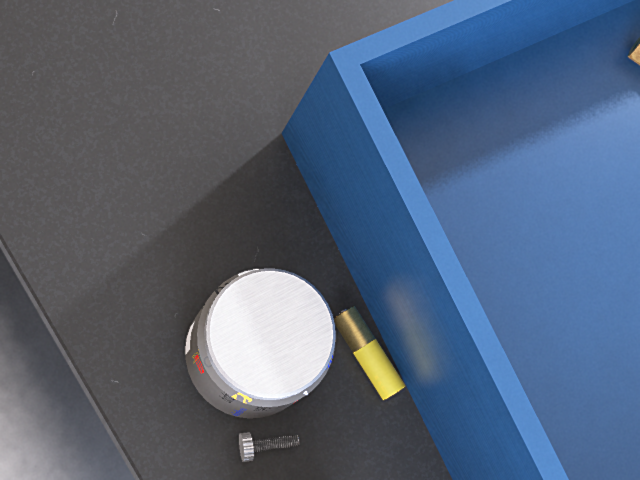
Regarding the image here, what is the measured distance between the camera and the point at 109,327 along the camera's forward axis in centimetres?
101.6

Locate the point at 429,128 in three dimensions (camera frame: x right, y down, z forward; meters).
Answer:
(0.078, -0.080, 1.088)

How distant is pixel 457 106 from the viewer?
1.095m

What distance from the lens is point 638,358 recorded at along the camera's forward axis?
108.0 centimetres

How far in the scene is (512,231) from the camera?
108.3cm

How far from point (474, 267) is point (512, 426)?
0.679ft

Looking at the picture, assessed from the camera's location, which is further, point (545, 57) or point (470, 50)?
point (545, 57)

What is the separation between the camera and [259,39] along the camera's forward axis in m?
1.081

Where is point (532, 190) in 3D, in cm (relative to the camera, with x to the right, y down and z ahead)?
(15.3, -3.6, 109.3)

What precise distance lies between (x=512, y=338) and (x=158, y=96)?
30.0 centimetres

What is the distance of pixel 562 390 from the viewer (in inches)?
41.90

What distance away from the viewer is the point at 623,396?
1072 mm

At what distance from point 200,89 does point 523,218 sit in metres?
0.247

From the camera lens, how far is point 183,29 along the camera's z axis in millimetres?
1071

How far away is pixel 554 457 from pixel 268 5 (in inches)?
15.73

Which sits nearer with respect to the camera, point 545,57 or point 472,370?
point 472,370

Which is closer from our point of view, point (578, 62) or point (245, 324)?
point (245, 324)
